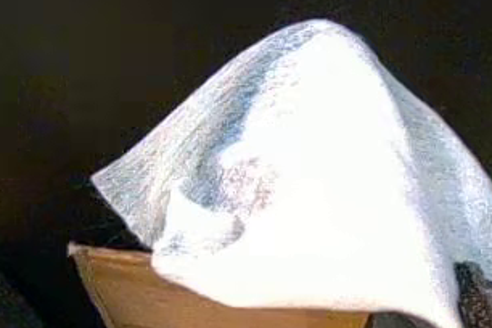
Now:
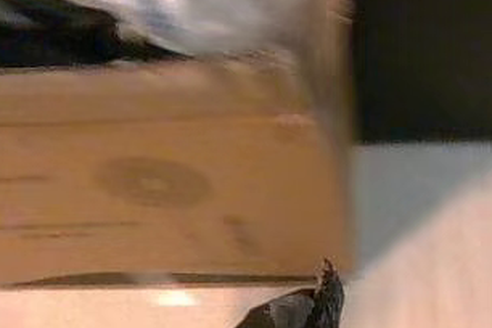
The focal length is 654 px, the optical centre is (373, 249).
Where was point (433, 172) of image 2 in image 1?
out of view
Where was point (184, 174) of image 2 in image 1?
out of view
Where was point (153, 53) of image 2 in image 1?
out of view
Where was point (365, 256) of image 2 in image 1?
out of view
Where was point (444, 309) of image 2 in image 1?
out of view
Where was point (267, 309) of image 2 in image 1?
on the gripper
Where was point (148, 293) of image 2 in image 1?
out of view
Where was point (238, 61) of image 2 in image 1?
out of view
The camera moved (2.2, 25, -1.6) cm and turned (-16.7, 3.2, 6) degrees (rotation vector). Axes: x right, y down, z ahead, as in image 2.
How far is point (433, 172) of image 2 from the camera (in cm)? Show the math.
Same point in image 1: out of view, so can't triangulate
Depth ≈ 80.8 cm
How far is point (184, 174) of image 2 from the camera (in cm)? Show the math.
Same point in image 1: out of view, so can't triangulate
Depth ≈ 49.7 cm
